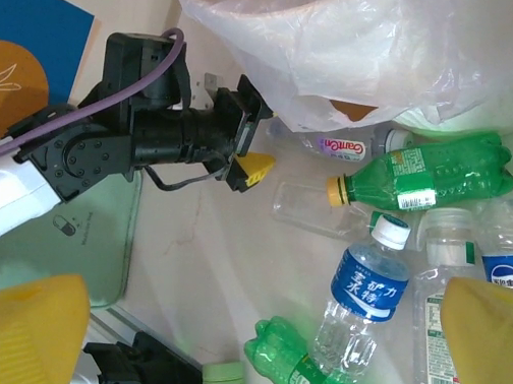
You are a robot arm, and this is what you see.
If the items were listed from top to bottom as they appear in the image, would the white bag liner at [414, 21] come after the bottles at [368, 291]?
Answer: no
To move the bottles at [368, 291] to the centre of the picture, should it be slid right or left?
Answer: left
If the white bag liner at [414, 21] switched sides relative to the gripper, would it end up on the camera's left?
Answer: yes
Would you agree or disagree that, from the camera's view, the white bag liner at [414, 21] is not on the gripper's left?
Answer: agree
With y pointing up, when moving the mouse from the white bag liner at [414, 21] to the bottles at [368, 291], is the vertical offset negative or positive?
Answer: negative
